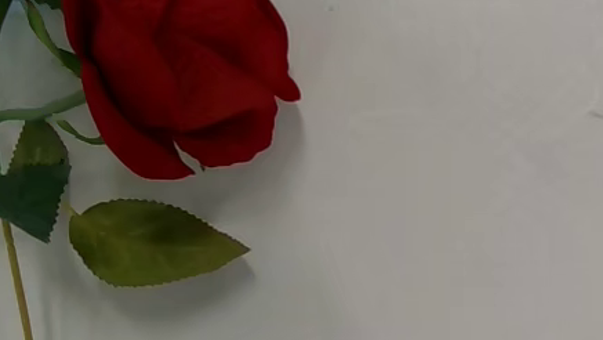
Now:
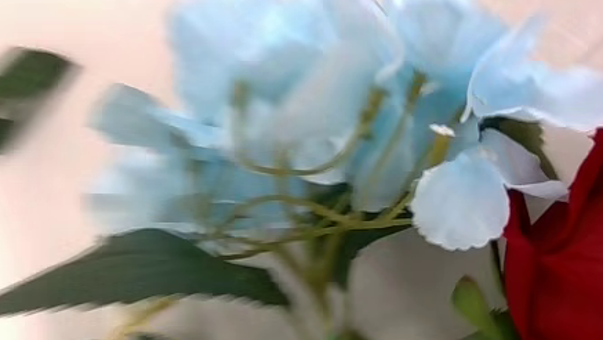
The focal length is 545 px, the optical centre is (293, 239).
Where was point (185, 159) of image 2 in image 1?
out of view
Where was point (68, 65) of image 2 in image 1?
out of view
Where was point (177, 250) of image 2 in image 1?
out of view
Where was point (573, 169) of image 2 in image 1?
out of view
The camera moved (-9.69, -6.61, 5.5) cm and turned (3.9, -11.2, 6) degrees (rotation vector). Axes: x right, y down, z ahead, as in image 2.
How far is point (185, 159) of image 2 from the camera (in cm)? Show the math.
Match in image 1: out of view, so can't triangulate
Estimated depth ~ 19.1 cm
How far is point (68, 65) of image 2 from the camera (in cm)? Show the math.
Match in image 1: out of view, so can't triangulate
Estimated depth ~ 34.0 cm
